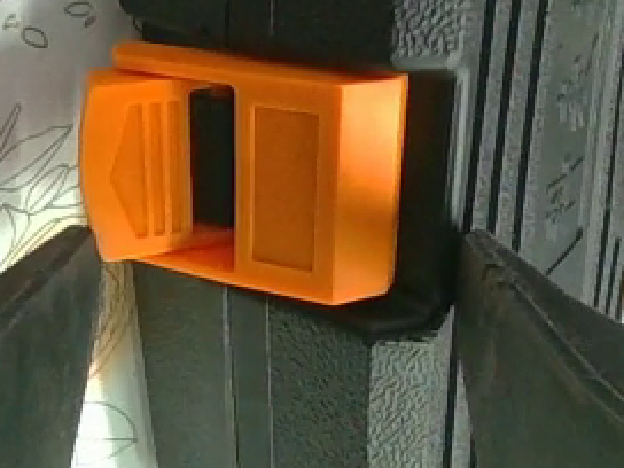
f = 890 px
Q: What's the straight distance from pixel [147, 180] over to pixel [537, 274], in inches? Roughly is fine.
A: Somewhere around 2 in.
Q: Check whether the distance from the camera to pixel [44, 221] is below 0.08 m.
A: no
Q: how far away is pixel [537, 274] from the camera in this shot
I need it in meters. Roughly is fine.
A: 0.12 m from the camera.
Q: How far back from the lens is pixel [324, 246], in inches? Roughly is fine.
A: It's roughly 5 in from the lens.
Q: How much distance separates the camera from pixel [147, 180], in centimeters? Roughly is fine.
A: That's 14 cm.
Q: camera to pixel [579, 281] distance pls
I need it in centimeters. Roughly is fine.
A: 22 cm, roughly.
